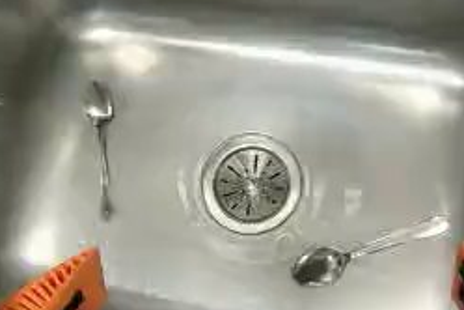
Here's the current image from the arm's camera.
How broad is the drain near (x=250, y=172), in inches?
around 4 in

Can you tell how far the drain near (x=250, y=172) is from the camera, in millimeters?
around 487 mm

